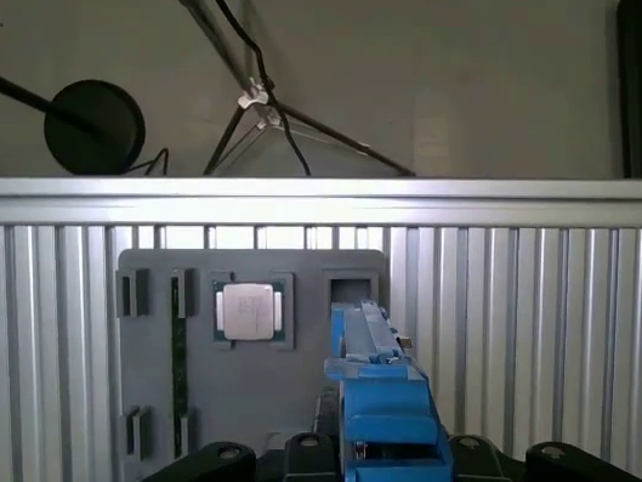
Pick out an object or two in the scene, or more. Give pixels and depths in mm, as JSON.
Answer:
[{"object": "processor chip", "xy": [248, 310], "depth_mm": 359}]

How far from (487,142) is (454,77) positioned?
18.6 cm

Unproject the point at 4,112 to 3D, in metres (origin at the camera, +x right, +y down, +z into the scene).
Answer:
(-0.803, -0.325, 1.246)

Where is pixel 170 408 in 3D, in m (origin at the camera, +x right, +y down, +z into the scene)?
(-0.117, 0.130, 0.368)

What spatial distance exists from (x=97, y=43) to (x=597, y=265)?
4.196 ft

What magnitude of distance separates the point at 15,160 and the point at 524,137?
4.240ft

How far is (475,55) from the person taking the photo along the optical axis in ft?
4.035

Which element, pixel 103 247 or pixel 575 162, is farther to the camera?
pixel 575 162

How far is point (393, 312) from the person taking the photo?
0.377 metres

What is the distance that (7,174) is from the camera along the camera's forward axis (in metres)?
1.240

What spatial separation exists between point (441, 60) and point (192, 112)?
64.1 cm

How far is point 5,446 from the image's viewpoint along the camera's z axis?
0.379 m

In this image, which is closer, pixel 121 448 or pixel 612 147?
pixel 121 448

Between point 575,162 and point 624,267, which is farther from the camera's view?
point 575,162

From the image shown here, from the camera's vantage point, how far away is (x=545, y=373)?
1.224ft

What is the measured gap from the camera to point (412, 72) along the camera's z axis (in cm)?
122.8

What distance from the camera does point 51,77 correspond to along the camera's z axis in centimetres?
124.4

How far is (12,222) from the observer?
15.17 inches
